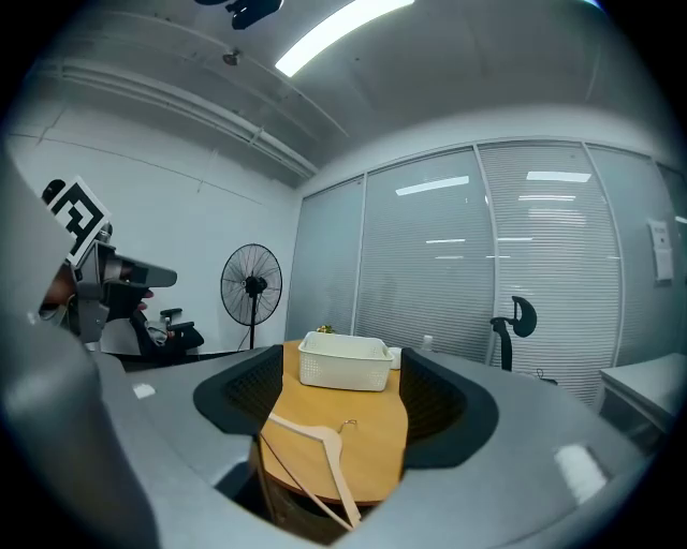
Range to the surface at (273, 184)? Around 2155 millimeters.
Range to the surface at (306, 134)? Around 2151 millimeters.
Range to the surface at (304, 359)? Around 508 millimeters.
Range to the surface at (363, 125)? Around 1713 millimeters.
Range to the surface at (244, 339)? Around 1766 millimeters.
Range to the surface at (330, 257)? Around 1719 millimeters.
